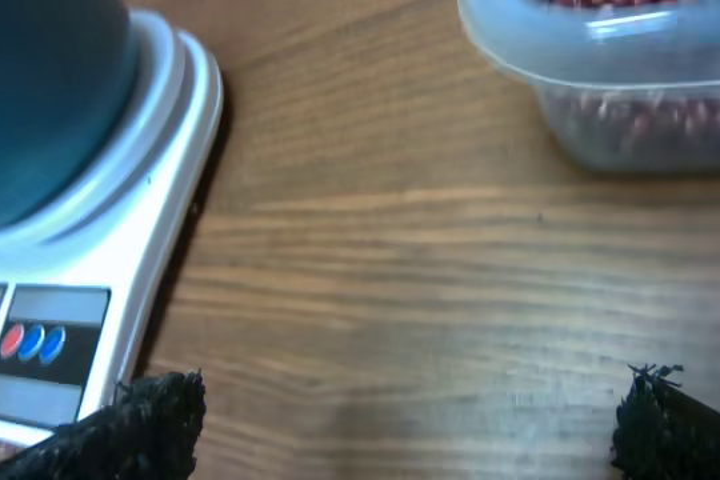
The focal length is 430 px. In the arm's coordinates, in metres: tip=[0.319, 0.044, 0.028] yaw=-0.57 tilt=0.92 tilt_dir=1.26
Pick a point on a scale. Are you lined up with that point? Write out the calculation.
Scale: at (82, 255)
Going straight down, the gripper lands at: (460, 411)
Error right in the image ≈ -0.167 m
Error up in the image ≈ 0.065 m
Image right, in the arm's axes = (cos(yaw), sin(yaw)) = (cos(-0.57), sin(-0.57)) = (0.842, -0.540)
Image up, in the arm's axes = (-sin(yaw), cos(yaw)) = (0.540, 0.842)
Move = error right × image right + error up × image up = -0.167 × (0.842, -0.540) + 0.065 × (0.540, 0.842) = (-0.106, 0.145) m
New position = tip + move = (0.319, 0.044) + (-0.106, 0.145) = (0.213, 0.189) m
Length of the move = √((-0.106)² + 0.145²) = 0.180 m
Lined up (within 0.02 m)? 0.180 ≥ 0.02, so no
